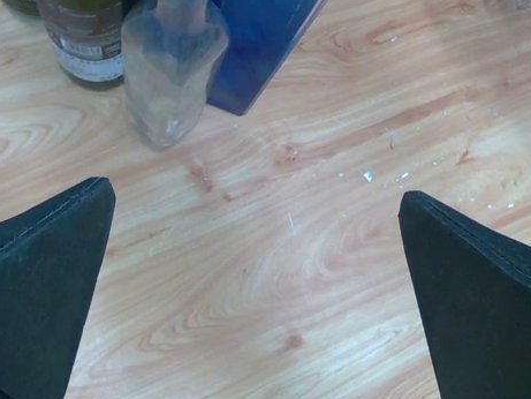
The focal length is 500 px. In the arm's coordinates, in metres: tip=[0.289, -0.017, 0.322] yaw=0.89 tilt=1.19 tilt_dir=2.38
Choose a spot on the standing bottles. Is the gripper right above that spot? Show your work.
Standing bottles: pixel (174, 35)
Going straight down, the gripper lands at: (185, 257)
Offset right in the picture: about -0.026 m
Offset up in the picture: about 0.105 m
Picture right, in the arm's axes = (cos(yaw), sin(yaw)) = (cos(0.89), sin(0.89)) = (0.629, 0.777)
Picture up, in the arm's axes = (-sin(yaw), cos(yaw)) = (-0.777, 0.629)
Move = offset right * picture right + offset up * picture up = -0.026 * (0.629, 0.777) + 0.105 * (-0.777, 0.629) = (-0.098, 0.046) m
Goal = tip + move = (0.289, -0.017) + (-0.098, 0.046) = (0.191, 0.029) m
Length of the move = sqrt((-0.098)^2 + 0.046^2) = 0.108 m
Lined up (within 0.02 m)? 0.108 >= 0.02, so no
